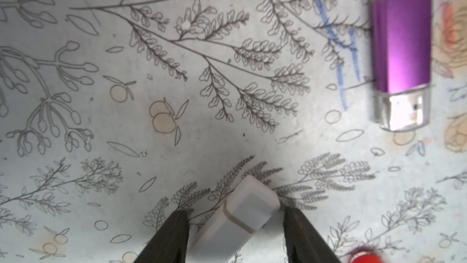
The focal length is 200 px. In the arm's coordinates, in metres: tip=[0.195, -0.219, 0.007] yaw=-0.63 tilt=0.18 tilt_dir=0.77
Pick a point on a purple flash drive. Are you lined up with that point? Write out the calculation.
Purple flash drive: at (412, 75)
Going straight down, the gripper lands at: (232, 217)
Offset right in the image: about 0.060 m
Offset up in the image: about 0.064 m
Image right, in the arm's axes = (cos(yaw), sin(yaw)) = (cos(-0.63), sin(-0.63)) = (0.808, -0.589)
Image up, in the arm's axes = (-sin(yaw), cos(yaw)) = (0.589, 0.808)
Move = offset right * image right + offset up * image up = 0.060 * (0.808, -0.589) + 0.064 * (0.589, 0.808) = (0.086, 0.016) m
Target = tip + move = (0.195, -0.219) + (0.086, 0.016) = (0.281, -0.203) m
Length of the move = sqrt(0.086^2 + 0.016^2) = 0.087 m
Lined up (within 0.02 m)? 0.087 >= 0.02, so no
